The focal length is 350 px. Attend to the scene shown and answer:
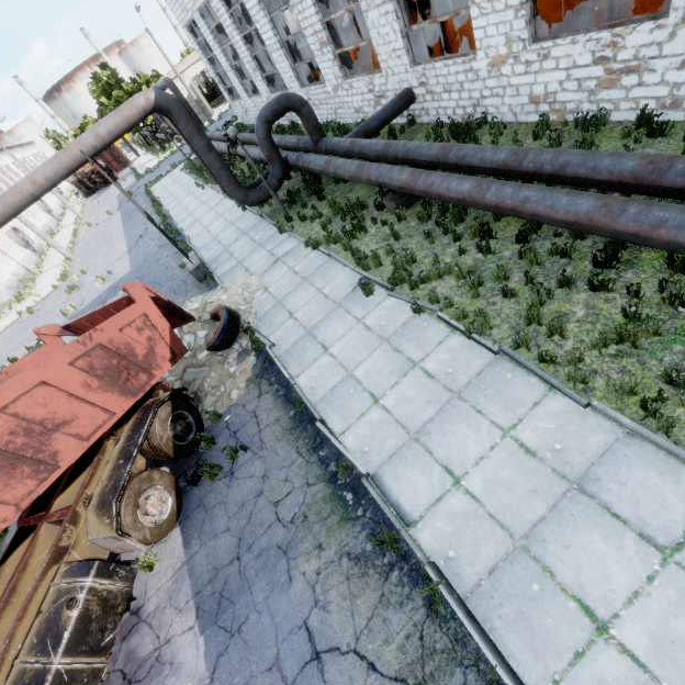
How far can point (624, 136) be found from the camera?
25.2ft

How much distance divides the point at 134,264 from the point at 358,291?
16.2 meters

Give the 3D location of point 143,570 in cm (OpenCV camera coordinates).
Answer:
(-356, 408, 627)

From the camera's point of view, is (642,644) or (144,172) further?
(144,172)

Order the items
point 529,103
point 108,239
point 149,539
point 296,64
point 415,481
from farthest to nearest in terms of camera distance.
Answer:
point 108,239 → point 296,64 → point 529,103 → point 149,539 → point 415,481

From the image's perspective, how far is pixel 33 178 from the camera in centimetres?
1002

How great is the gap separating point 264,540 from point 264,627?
3.75 ft

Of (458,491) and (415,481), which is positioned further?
(415,481)

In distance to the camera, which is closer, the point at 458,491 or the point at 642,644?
the point at 642,644

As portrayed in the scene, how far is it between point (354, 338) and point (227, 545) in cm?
457

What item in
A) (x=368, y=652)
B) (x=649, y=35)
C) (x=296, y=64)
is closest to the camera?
(x=368, y=652)

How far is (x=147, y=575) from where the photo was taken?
6434 mm

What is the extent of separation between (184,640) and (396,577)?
3.56m

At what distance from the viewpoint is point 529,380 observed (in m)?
5.42

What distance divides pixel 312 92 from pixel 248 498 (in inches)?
763

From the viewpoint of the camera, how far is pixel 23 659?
4679mm

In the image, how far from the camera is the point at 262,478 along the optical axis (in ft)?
21.6

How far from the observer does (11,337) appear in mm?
21875

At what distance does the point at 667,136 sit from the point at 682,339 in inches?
206

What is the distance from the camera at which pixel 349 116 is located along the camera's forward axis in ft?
55.2

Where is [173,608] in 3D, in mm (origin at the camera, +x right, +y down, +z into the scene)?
(-2787, 4410, 5798)

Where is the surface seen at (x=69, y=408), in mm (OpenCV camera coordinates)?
(-4274, 1043, 5517)

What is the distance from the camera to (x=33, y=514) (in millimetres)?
6438
